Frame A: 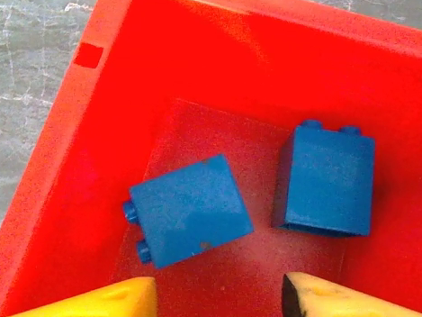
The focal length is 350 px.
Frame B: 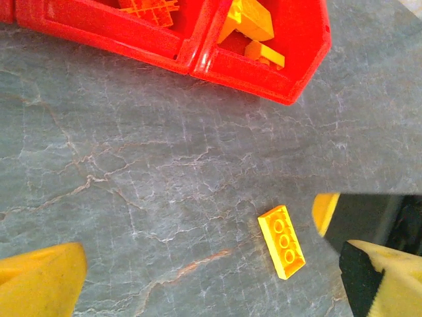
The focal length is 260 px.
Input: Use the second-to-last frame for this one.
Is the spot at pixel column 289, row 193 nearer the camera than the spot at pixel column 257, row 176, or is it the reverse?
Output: the spot at pixel column 289, row 193
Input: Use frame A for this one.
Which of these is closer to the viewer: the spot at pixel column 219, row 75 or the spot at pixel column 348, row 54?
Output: the spot at pixel column 348, row 54
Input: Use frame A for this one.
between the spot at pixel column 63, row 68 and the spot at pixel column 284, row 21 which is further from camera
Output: the spot at pixel column 63, row 68
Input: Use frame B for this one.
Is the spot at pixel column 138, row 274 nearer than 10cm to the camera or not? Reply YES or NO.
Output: NO
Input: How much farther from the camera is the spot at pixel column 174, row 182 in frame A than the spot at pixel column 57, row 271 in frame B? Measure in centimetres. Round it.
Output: 5cm
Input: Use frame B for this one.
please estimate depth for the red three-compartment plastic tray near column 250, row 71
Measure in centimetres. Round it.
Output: 23cm
